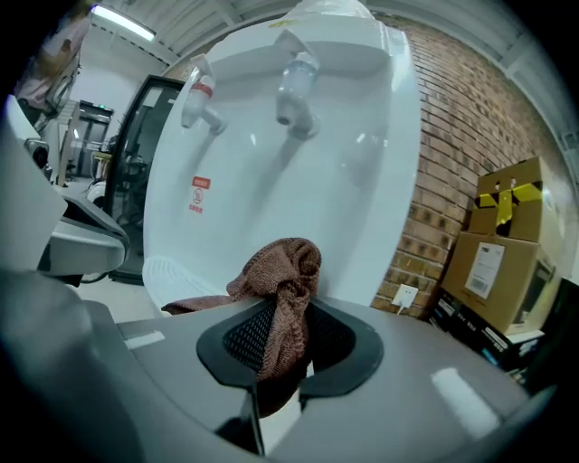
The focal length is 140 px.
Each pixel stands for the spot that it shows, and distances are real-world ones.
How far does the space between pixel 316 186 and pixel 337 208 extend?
2.6 cm

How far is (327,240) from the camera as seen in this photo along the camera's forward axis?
4.25 inches

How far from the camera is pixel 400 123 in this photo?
0.065 m

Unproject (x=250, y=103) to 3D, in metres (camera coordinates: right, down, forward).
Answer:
(-0.049, -0.145, 0.123)

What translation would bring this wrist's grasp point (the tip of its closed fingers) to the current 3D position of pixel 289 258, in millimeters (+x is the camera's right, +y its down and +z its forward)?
(5, -29, 0)

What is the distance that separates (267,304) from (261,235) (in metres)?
0.063

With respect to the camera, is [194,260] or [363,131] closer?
[363,131]

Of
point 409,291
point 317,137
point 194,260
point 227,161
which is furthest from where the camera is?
point 409,291

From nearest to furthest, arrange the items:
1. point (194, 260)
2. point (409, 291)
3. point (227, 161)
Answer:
point (227, 161) → point (194, 260) → point (409, 291)

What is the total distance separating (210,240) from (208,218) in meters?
0.025

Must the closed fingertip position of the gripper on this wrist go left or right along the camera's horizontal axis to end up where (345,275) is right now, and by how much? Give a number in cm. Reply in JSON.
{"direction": "right", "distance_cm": 4.5}

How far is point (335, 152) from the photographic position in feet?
0.348

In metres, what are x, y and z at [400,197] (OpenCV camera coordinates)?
(0.069, -0.019, 0.072)

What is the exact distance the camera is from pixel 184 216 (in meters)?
0.155

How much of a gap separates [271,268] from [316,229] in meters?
0.048

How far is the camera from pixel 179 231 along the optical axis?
0.159 m

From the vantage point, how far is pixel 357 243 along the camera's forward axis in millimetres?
87

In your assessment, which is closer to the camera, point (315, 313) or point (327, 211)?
point (315, 313)

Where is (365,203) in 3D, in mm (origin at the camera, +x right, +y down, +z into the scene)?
(50, -16, 85)

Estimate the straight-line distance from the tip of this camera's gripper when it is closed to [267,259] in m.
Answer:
0.030

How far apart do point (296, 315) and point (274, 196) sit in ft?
0.319

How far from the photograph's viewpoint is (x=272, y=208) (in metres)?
0.124

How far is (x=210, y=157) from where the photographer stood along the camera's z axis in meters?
0.139

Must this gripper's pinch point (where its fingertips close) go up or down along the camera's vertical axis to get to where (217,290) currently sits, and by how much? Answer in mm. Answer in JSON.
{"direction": "down", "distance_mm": 23}

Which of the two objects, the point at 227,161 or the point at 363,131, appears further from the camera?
the point at 227,161

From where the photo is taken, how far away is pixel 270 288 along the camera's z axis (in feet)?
0.307
